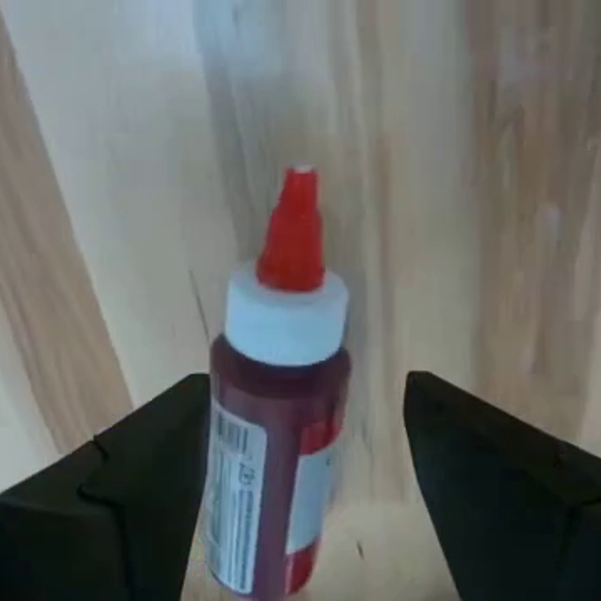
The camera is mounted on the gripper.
How long is a straight line from the fingertips to the red food coloring bottle at pixel (279,438) (centimetres)? No need to be exact. Don't use digits. one centimetre
